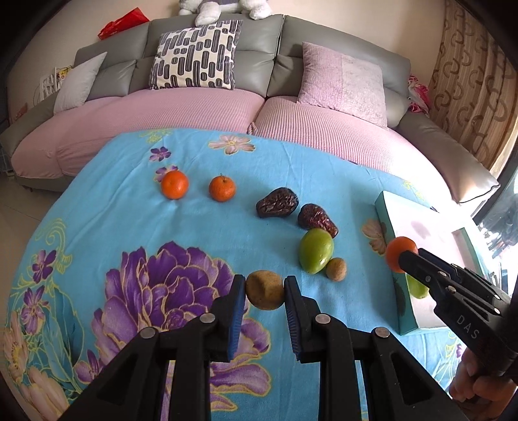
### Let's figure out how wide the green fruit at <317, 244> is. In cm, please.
Approx. 3.7 cm.

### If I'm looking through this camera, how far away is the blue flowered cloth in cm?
Approx. 17.2 cm.

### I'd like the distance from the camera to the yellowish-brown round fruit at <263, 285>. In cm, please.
Approx. 10.7 cm.

